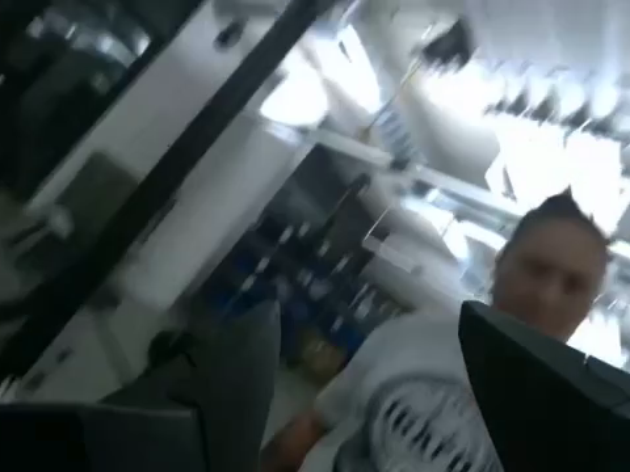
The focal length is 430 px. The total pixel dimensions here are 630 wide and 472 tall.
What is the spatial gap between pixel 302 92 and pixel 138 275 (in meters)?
2.24

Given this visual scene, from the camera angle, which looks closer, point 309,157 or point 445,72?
point 445,72

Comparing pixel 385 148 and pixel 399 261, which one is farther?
pixel 399 261

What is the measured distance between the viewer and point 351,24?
3171mm

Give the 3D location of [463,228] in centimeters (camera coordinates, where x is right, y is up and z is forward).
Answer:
(142.1, 6.8, 397.4)

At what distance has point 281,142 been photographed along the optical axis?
4215 mm

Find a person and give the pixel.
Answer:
(547, 277)

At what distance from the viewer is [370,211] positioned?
15.003ft

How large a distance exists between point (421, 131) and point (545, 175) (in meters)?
1.04

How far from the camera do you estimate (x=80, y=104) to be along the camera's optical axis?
3271 mm

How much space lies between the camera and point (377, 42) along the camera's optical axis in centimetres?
311.9

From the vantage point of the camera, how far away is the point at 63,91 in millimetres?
3173

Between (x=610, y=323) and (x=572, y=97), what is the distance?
1770 mm

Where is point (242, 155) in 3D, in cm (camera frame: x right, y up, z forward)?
(-68.7, 76.7, 410.6)

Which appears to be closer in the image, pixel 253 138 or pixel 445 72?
pixel 445 72

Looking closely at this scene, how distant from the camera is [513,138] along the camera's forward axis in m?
2.84

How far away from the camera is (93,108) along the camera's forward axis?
335.1 cm

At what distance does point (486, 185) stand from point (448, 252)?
4.099 ft
